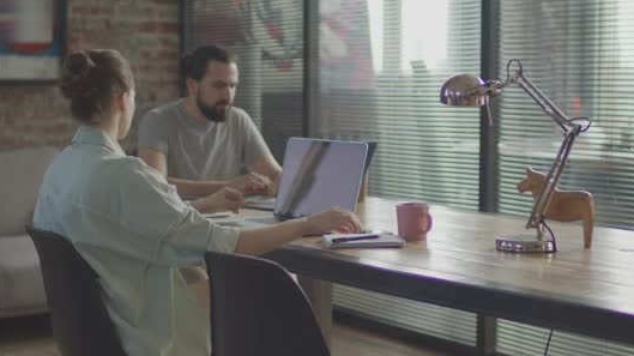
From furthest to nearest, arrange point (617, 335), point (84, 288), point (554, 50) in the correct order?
1. point (554, 50)
2. point (84, 288)
3. point (617, 335)

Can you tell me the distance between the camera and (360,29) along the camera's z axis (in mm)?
4951

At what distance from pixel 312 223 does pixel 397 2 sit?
2.39 meters

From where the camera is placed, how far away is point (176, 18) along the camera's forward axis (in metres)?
6.21

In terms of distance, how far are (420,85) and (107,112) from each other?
7.59 feet

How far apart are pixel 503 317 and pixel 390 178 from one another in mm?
2750

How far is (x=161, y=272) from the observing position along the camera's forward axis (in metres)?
2.51

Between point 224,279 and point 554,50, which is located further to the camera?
point 554,50

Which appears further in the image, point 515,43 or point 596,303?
point 515,43

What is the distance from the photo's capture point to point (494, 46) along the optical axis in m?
4.27

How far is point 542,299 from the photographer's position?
6.79 feet

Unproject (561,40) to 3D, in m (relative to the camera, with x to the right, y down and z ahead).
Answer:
(0.94, -0.53, 4.01)

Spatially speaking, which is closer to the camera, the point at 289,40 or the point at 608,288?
the point at 608,288

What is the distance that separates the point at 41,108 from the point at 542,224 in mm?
3773

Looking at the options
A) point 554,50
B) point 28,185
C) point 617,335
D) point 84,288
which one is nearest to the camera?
point 617,335

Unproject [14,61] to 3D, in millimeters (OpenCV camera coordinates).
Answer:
(-1635, -630, 5588)

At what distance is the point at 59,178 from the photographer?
8.36ft

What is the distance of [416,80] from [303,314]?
286cm

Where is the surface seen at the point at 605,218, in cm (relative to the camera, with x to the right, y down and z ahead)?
(109, 15, 393)

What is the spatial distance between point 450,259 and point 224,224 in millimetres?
866

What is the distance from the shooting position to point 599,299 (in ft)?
6.74

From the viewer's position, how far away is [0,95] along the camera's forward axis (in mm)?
5597

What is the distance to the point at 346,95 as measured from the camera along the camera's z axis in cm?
508
